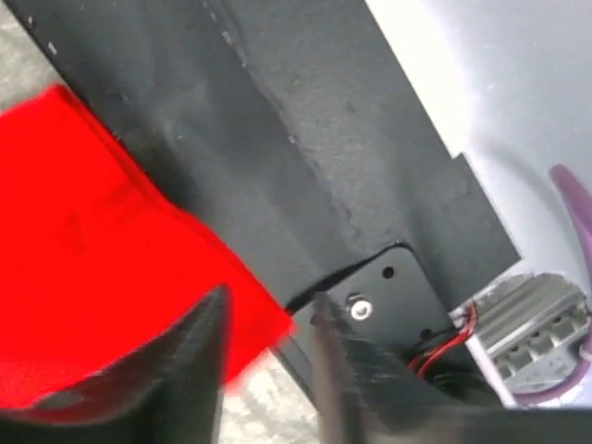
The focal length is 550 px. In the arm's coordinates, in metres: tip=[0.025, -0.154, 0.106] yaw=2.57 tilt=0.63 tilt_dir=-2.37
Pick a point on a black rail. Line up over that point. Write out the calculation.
Black rail: pixel (241, 111)
Spot straight below the gripper: (245, 218)
Gap right in the image ≈ -0.001 m
Gap up in the image ≈ 0.048 m
Image right, in the arm's axes = (cos(yaw), sin(yaw)) = (cos(2.57), sin(2.57)) = (-0.841, 0.541)
Image up, in the arm's axes = (-sin(yaw), cos(yaw)) = (-0.541, -0.841)
Move = gap right × image right + gap up × image up = -0.001 × (-0.841, 0.541) + 0.048 × (-0.541, -0.841) = (-0.025, -0.041) m
Goal = tip + move = (0.025, -0.154) + (-0.025, -0.041) = (0.000, -0.195) m
Length of the move = √((-0.025)² + (-0.041)²) = 0.048 m
Lined up already (within 0.02 m)? 0.048 ≥ 0.02, so no
